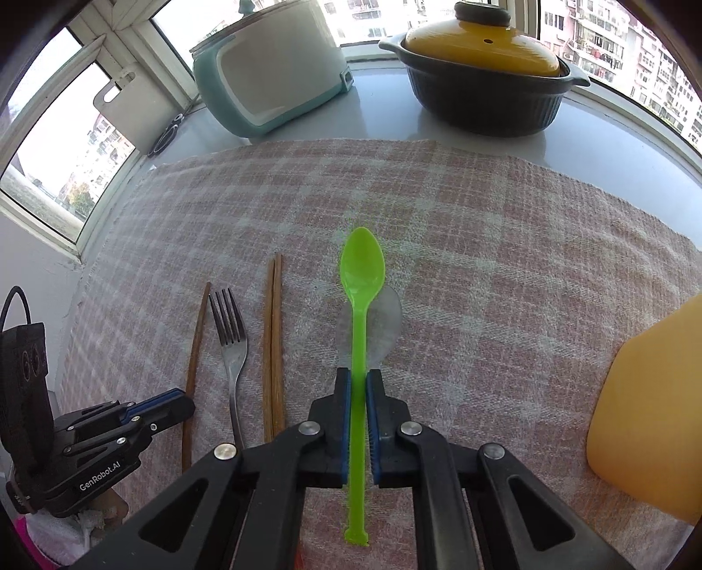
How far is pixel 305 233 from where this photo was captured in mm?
191

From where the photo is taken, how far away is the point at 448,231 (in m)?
0.163

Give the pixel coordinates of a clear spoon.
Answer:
[388,320]

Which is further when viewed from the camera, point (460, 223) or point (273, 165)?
point (273, 165)

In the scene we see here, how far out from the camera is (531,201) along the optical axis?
0.154 m

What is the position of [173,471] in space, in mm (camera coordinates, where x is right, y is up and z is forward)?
(-151, -139, 156)

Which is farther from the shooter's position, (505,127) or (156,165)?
(156,165)

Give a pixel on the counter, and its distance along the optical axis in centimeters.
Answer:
[382,110], 23.0 centimeters

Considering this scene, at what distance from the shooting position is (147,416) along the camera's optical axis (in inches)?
5.22

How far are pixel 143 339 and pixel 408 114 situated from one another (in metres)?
0.351

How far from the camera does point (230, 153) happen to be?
0.272 m

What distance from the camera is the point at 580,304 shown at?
0.125m

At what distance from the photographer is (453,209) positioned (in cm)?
16.8

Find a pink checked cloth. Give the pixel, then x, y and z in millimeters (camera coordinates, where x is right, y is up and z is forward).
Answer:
(483, 228), at (85, 50, 158)

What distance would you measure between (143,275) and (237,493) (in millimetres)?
295

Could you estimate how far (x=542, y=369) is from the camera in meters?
0.122

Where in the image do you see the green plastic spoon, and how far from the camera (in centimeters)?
(362, 268), 13.7 centimeters

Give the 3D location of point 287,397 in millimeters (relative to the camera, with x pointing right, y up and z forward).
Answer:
(-41, -56, 155)

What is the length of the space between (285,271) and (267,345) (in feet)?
0.176

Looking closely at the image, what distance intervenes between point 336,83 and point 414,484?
36.5 cm

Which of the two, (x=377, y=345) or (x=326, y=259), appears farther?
(x=326, y=259)
